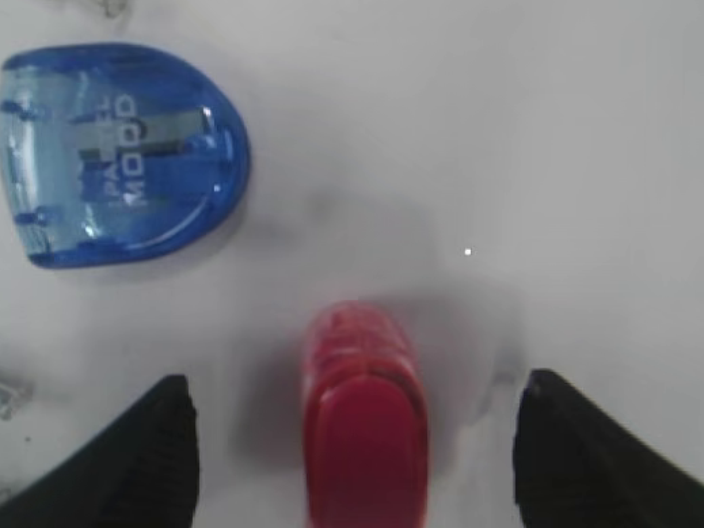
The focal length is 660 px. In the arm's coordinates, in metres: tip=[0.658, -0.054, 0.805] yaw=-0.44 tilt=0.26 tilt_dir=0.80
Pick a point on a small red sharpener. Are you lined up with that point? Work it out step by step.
Small red sharpener: at (361, 443)
Going straight down, the gripper lands at: (354, 392)
Error right in the picture ~ -0.002 m
Error up in the picture ~ 0.001 m
Picture right, in the arm's axes = (cos(yaw), sin(yaw)) = (cos(-0.44), sin(-0.44)) = (0.905, -0.426)
Picture up, in the arm's axes = (-sin(yaw), cos(yaw)) = (0.426, 0.905)
Move = error right * picture right + error up * picture up = -0.002 * (0.905, -0.426) + 0.001 * (0.426, 0.905) = (-0.001, 0.002) m
Goal = tip + move = (0.658, -0.054) + (-0.001, 0.002) = (0.657, -0.052) m
Distance to move = sqrt((-0.001)**2 + 0.002**2) = 0.002 m
Lined up (within 0.02 m)? 0.002 < 0.02, so yes
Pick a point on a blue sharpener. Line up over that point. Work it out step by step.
Blue sharpener: at (121, 156)
Going straight down, the gripper lands at: (354, 392)
Error right in the picture ~ -0.039 m
Error up in the picture ~ 0.043 m
Picture right, in the arm's axes = (cos(yaw), sin(yaw)) = (cos(-0.44), sin(-0.44)) = (0.905, -0.426)
Picture up, in the arm's axes = (-sin(yaw), cos(yaw)) = (0.426, 0.905)
Move = error right * picture right + error up * picture up = -0.039 * (0.905, -0.426) + 0.043 * (0.426, 0.905) = (-0.017, 0.056) m
Goal = tip + move = (0.658, -0.054) + (-0.017, 0.056) = (0.641, 0.002) m
Distance to move = sqrt((-0.017)**2 + 0.056**2) = 0.059 m
Already lined up (within 0.02 m)? 0.059 >= 0.02, so no
